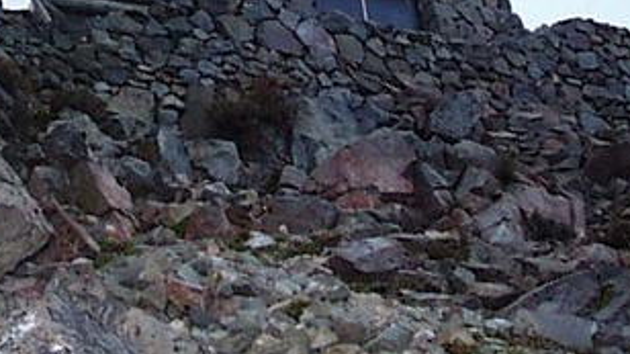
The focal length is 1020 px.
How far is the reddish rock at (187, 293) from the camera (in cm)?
480.1
